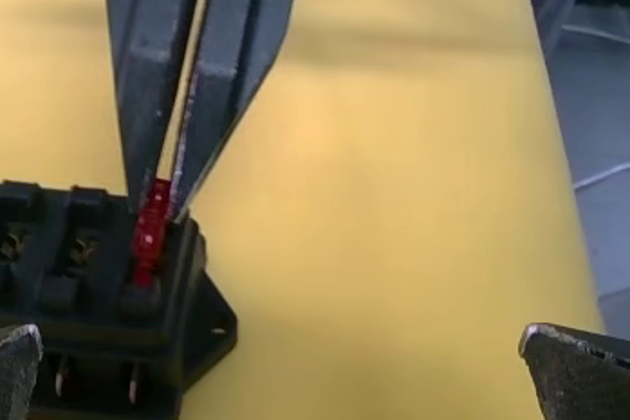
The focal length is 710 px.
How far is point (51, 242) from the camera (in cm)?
14.1
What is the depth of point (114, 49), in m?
0.130
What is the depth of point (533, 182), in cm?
19.4
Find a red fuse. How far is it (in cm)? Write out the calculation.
Location: (152, 228)
Edges: (139, 285), (161, 179)
Size in pixels = sqrt((161 - 139)**2 + (285 - 179)**2) = 108 px
Real size ~ 2.2 cm
Distance from the camera = focal length * real size / size in pixels = 710 * 2.2 / 108 = 14.5 cm
